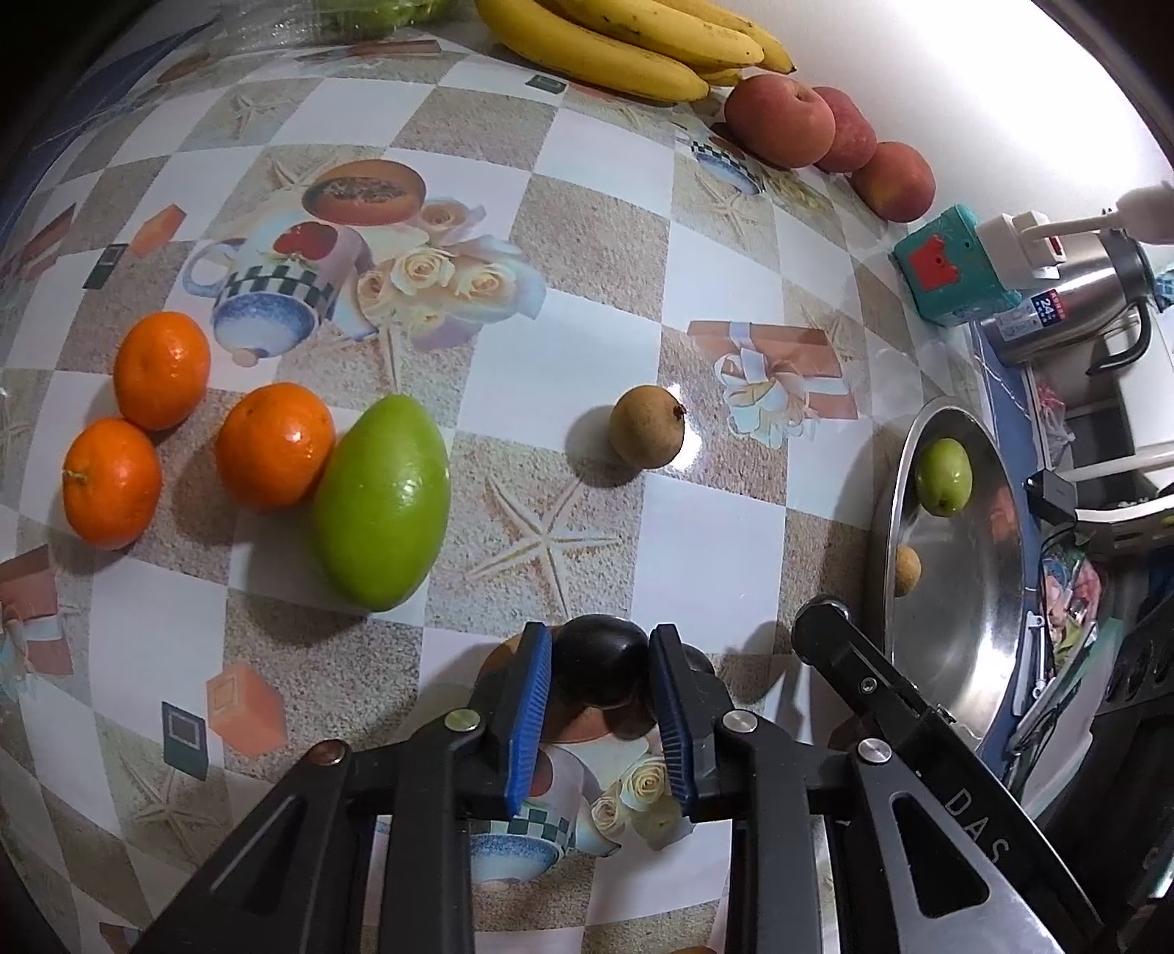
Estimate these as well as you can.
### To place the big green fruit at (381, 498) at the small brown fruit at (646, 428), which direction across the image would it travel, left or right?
right

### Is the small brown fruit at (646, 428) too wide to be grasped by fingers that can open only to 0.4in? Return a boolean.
true

